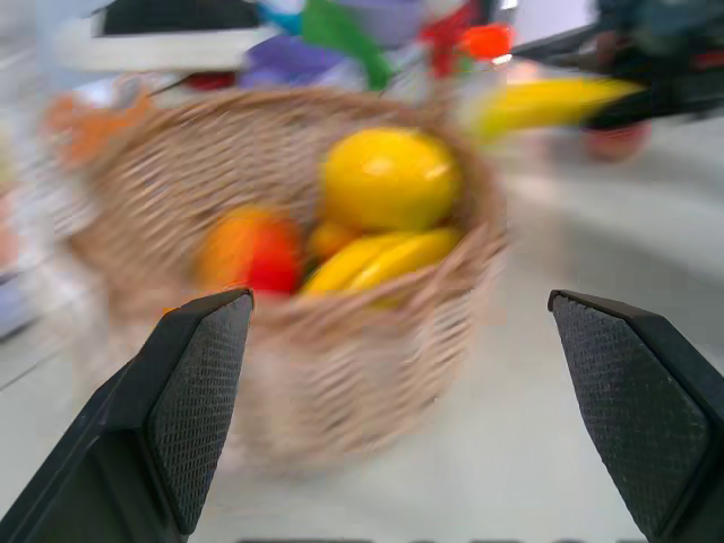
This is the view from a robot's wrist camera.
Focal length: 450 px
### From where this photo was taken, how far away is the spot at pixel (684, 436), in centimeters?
~6.1 cm

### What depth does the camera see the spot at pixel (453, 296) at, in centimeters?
~16.6 cm

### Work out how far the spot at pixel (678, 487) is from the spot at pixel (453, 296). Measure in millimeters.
~107 mm

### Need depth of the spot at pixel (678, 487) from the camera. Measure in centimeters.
~6.2 cm

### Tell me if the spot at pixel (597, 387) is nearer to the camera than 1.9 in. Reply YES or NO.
NO

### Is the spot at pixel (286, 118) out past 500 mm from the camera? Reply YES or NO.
NO

